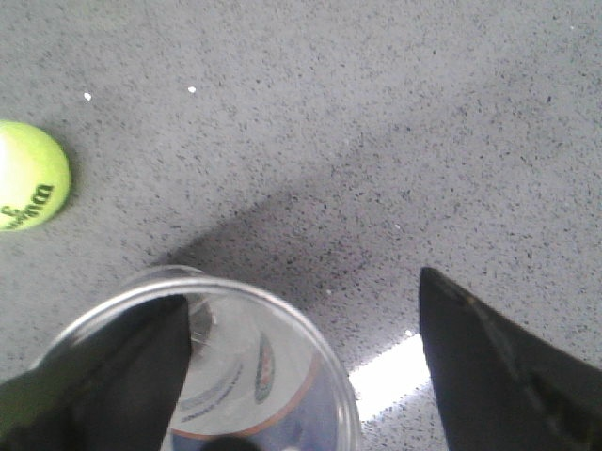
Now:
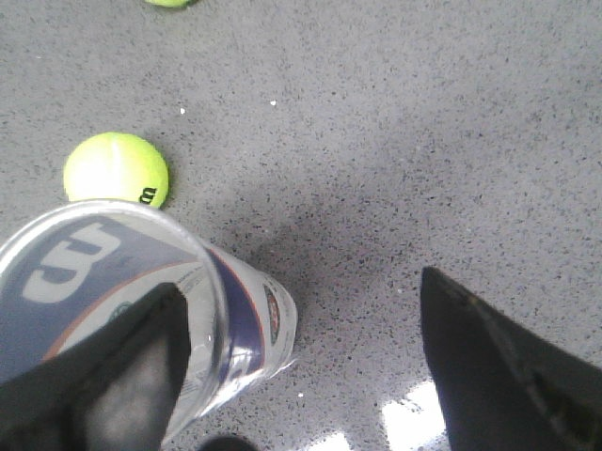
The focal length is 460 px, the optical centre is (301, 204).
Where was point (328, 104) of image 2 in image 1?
[252, 93]
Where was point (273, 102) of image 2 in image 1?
[191, 89]
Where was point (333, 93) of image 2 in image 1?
[257, 81]
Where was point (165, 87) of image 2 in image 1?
[66, 69]
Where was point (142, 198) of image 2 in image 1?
[35, 197]
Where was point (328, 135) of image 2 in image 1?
[253, 127]
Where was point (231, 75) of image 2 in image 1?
[144, 58]
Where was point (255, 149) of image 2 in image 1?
[172, 141]
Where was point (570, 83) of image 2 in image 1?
[494, 77]
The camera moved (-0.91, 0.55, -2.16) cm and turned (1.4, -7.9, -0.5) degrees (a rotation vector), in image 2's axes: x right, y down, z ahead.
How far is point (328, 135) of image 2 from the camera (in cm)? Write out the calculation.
In image 1: (253, 127)
Lens distortion: small
Without the rotation = (253, 127) rotated by (-1.4, 7.9, 0.5) degrees = (317, 139)
Disparity in x = 317 − 328 = -11 px
Pixels from centre = 317 − 301 = 16 px
Depth = (focal length × move right − pixels from centre × move ahead) / disparity = (460 × (-0.91) − 16 × (-2.16)) / (-11) = (-418.6 − (-34.56)) / (-11) = -384.04 / (-11) = 34.9 cm
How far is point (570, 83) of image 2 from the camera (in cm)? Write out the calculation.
In image 1: (494, 77)
Lens distortion: small
Without the rotation = (494, 77) rotated by (-1.4, 7.9, 0.5) degrees = (573, 82)
Disparity in x = 573 − 570 = 3 px, too small to triangulate
Depth ≈ 34.4 cm
